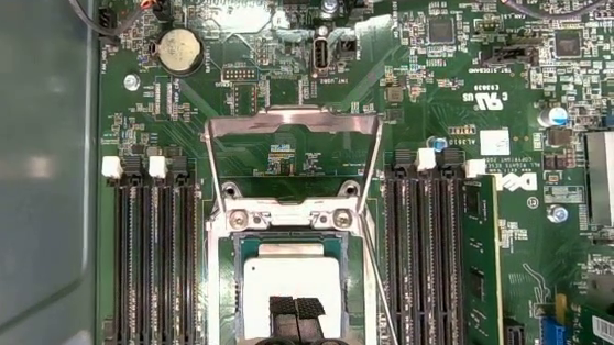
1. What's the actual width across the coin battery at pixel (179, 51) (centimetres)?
2.1 centimetres
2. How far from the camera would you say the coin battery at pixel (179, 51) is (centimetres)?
20.2 centimetres
